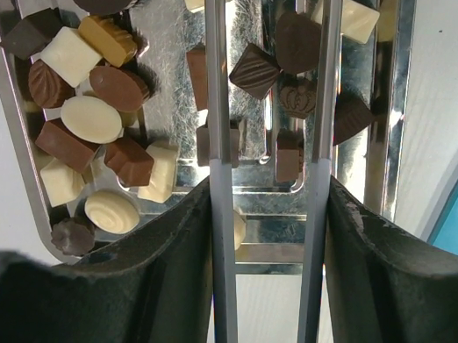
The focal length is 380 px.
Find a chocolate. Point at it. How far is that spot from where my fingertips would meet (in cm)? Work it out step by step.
Where the fingertips would meet: pixel (270, 181), depth: about 14.9 cm
Chocolate: pixel (32, 33), depth: about 21.3 cm
Forward = object depth - fingertip depth = 21.3 - 14.9 = 6.4 cm
Right of the fingertips: about -13.6 cm
Down from the fingertips: about -7.5 cm
Distance = sqrt(forward^2 + right^2 + down^2) = sqrt(6.4^2 + (-13.6)^2 + (-7.5)^2) = 16.8 cm
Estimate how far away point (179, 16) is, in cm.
23.0
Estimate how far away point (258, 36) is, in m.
0.231
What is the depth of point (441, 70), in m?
0.238
